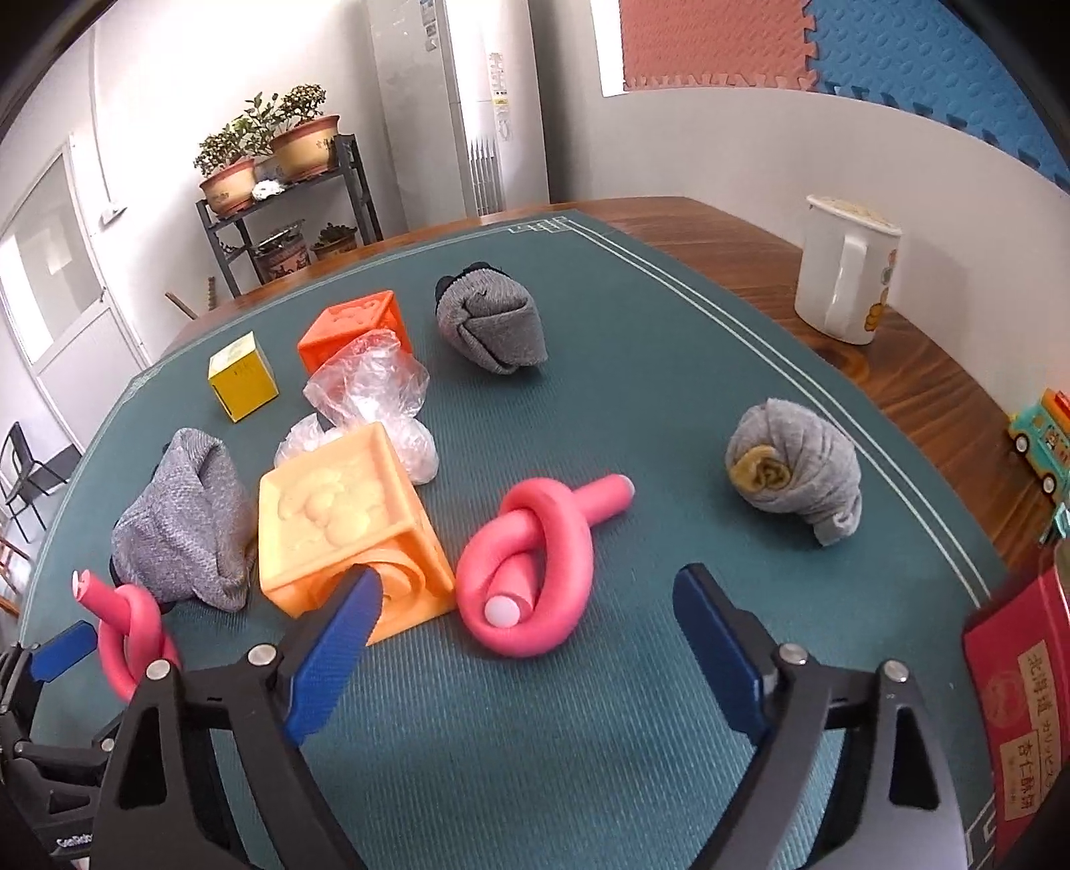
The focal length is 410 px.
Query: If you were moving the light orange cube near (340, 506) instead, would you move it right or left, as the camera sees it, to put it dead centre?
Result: Right.
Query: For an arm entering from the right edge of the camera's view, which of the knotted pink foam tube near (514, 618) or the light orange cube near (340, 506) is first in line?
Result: The knotted pink foam tube.
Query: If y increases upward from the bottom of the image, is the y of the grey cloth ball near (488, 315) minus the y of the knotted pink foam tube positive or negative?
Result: Positive.
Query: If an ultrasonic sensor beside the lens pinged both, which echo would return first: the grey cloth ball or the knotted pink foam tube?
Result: The knotted pink foam tube.
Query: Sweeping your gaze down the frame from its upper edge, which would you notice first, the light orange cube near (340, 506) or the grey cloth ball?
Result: The grey cloth ball.
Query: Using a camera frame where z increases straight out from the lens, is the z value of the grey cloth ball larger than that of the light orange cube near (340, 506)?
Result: Yes.
